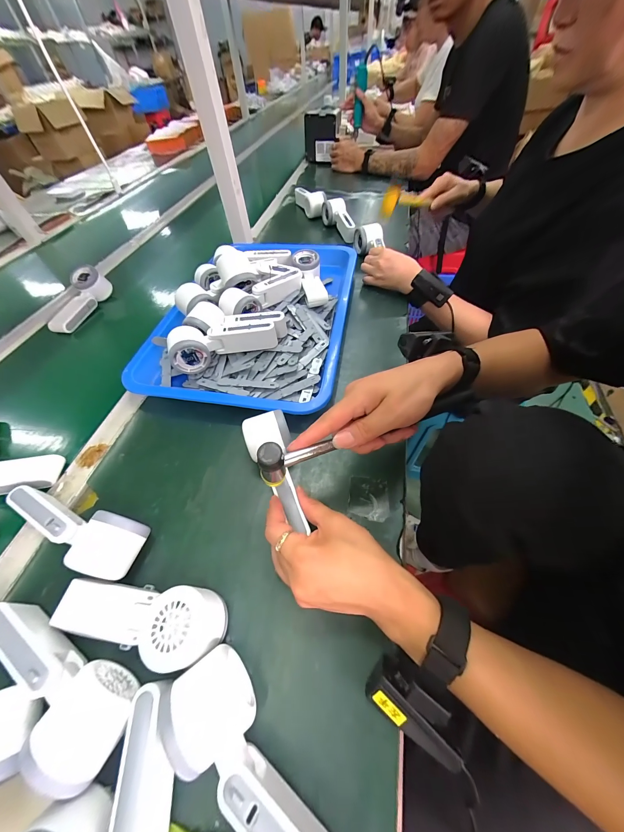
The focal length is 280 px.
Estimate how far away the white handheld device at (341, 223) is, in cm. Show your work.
Edges: (329, 199), (349, 244)
Real size: about 12.9 cm
Size in pixels = sqrt((349 - 329)^2 + (244 - 199)^2) = 49 px
Depth = focal length * real size / size in pixels = 280 * 12.9 / 49 = 73.7 cm
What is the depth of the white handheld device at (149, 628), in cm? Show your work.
Edges: (49, 622), (226, 632)
Real size: about 16.2 cm
Size in pixels = sqrt((226 - 49)^2 + (632 - 622)^2) = 177 px
Depth = focal length * real size / size in pixels = 280 * 16.2 / 177 = 25.6 cm
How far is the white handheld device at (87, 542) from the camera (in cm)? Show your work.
Edges: (5, 498), (144, 543)
Real size: about 15.7 cm
Size in pixels = sqrt((144 - 5)^2 + (543 - 498)^2) = 146 px
Depth = focal length * real size / size in pixels = 280 * 15.7 / 146 = 30.1 cm
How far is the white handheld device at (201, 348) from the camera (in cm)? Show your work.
Edges: (166, 348), (277, 344)
Real size: about 17.5 cm
Size in pixels = sqrt((277 - 166)^2 + (348 - 344)^2) = 111 px
Depth = focal length * real size / size in pixels = 280 * 17.5 / 111 = 44.1 cm
